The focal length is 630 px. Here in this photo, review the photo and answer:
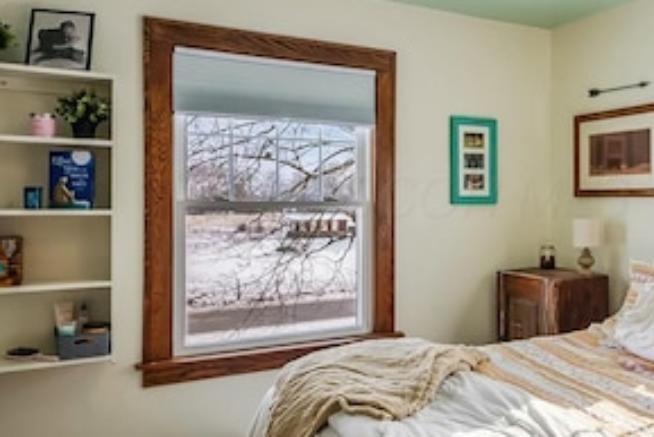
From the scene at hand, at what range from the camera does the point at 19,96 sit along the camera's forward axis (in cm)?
327

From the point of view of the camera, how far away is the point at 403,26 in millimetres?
3803

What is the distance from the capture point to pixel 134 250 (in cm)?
341

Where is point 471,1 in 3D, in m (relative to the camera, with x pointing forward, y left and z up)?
(3.61, -0.87, 1.30)

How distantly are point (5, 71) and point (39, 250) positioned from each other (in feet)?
2.65

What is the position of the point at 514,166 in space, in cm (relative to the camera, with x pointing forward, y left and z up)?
(409, -129, 36)

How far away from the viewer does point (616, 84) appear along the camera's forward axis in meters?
3.53

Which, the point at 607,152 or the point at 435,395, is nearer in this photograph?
the point at 435,395

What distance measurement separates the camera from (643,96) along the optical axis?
334 centimetres

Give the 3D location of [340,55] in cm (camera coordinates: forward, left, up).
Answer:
(366, -11, 94)

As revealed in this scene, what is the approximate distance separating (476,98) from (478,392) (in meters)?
2.45

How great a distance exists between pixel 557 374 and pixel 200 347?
196 centimetres

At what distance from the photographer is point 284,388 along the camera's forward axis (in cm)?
234

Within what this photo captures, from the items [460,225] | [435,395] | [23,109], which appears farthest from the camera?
[460,225]

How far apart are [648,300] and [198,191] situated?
92.8 inches

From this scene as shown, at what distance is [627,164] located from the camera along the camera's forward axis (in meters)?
3.44

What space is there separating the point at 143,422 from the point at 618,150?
2.97 meters

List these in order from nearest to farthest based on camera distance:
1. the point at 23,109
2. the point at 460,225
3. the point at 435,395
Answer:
the point at 435,395, the point at 23,109, the point at 460,225

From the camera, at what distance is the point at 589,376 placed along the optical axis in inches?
90.0

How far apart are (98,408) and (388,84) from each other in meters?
2.23

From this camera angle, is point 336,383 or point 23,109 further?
point 23,109

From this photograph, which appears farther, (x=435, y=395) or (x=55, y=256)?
(x=55, y=256)

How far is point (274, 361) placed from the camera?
358 centimetres
